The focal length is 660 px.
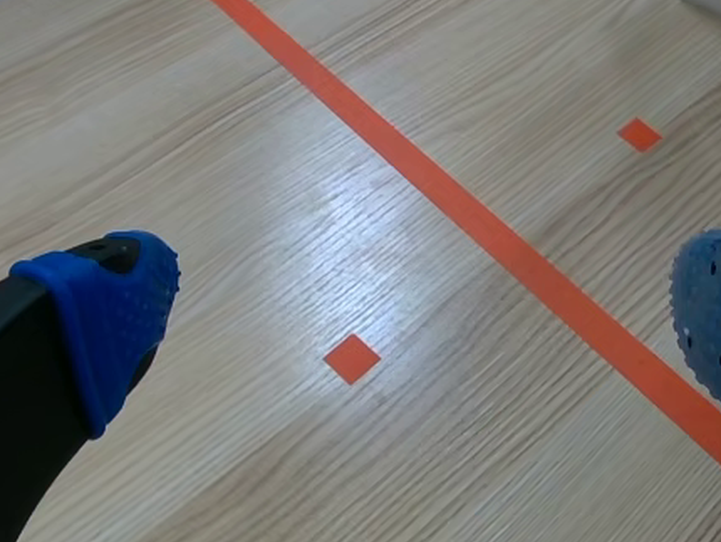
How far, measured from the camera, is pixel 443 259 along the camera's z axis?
344mm

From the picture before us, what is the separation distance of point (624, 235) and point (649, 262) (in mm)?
19

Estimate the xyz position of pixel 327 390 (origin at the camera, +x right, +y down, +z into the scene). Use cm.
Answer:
(-1.5, 5.6, 31.4)

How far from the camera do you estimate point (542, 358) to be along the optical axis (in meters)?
0.314

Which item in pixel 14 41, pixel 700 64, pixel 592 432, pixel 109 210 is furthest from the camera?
pixel 14 41

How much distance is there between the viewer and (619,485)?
0.284m

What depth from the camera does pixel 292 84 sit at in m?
0.416

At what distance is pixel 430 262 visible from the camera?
344 millimetres

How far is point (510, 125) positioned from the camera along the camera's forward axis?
38.8 cm

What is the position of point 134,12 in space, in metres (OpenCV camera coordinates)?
(-0.161, -0.184, 0.461)

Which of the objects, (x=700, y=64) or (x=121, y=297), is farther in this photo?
(x=700, y=64)

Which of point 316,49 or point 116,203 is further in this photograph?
point 316,49

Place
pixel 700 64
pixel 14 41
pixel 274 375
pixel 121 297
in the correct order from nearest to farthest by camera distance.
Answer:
pixel 121 297
pixel 274 375
pixel 700 64
pixel 14 41

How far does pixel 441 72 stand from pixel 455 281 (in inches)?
5.96

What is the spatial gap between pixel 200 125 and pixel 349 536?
0.830 feet

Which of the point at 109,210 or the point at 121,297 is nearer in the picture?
the point at 121,297

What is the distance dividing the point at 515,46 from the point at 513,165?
0.100 m

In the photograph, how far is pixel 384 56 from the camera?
1.388ft

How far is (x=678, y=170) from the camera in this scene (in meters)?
0.364

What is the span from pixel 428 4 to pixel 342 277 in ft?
0.728

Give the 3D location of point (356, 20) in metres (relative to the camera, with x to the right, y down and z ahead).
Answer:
(-0.003, -0.171, 0.442)

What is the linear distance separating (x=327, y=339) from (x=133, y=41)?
0.874 feet

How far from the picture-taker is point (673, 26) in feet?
1.385
